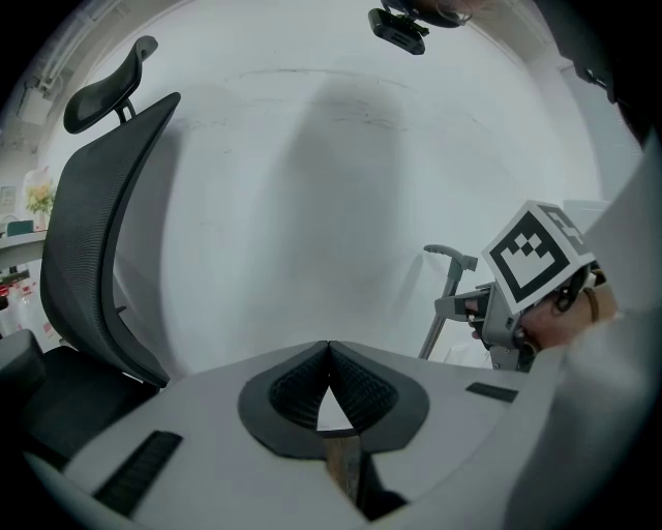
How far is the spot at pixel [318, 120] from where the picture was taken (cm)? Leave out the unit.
21.9

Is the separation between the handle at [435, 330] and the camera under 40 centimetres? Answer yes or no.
yes

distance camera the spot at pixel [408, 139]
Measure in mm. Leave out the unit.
237

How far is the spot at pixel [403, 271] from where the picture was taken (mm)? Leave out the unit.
288

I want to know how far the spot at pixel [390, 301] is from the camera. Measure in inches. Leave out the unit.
11.7

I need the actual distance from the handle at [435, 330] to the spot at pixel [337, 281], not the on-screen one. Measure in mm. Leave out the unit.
185

